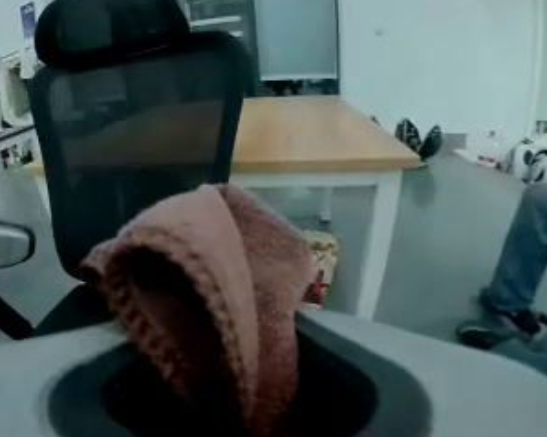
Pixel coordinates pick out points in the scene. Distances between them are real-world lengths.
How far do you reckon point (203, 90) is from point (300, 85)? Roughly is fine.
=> 265 cm
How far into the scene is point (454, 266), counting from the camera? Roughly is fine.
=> 128 cm
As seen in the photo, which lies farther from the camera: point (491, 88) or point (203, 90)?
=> Point (491, 88)
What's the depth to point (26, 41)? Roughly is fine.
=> 222 cm
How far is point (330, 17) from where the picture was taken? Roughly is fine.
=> 236 cm
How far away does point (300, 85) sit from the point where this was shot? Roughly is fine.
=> 275 cm
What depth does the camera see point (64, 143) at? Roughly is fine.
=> 48 cm
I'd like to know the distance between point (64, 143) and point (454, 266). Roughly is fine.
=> 160 cm
